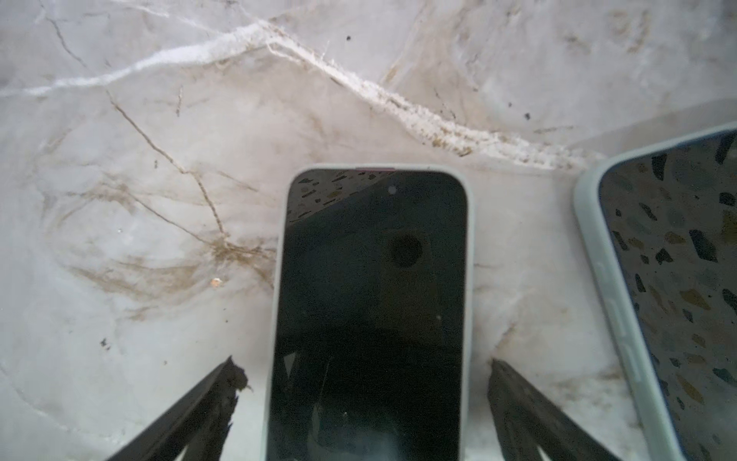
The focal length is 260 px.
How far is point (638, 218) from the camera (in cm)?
8.6
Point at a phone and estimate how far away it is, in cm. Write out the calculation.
Pixel: (371, 299)
Edge pixels: (273, 309), (472, 320)
Span in the image = √((472 − 273)² + (320 − 309)²) = 199 px
Actual span ≈ 7.6 cm
Distance from the camera = focal length × actual span / span in the image = 260 × 7.6 / 199 = 9.9 cm
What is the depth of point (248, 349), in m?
0.11
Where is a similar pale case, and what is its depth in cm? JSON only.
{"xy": [615, 312], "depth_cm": 8.9}
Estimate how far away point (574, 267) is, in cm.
9.7
